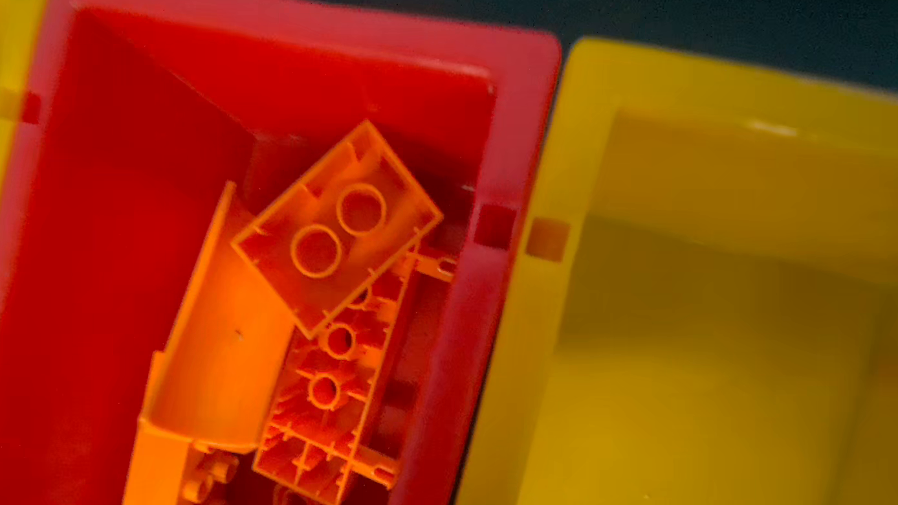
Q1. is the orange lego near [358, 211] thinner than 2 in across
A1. Yes.

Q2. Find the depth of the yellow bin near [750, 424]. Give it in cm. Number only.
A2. 13.9

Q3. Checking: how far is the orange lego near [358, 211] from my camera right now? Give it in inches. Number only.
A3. 4.6

